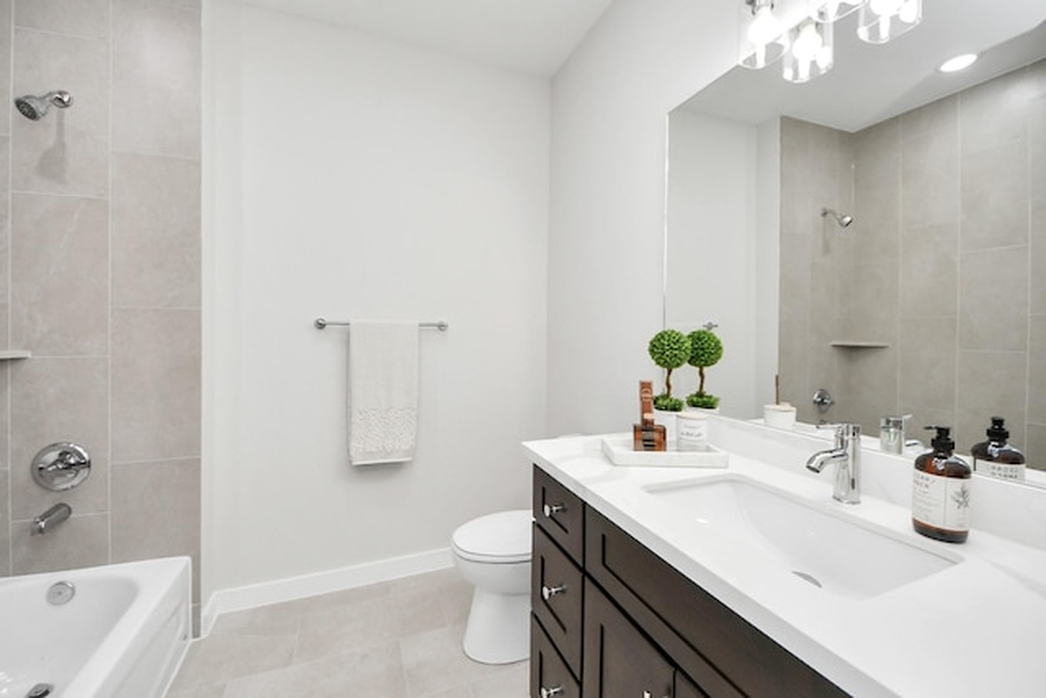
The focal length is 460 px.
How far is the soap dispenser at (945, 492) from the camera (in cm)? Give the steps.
Edges: (944, 425), (939, 541)
Actual size ~ 18.8 cm
Size in pixels = sqrt((944 - 939)**2 + (541 - 425)**2) = 116 px
Depth = focal length * actual size / size in pixels = 460 * 18.8 / 116 = 74.6 cm
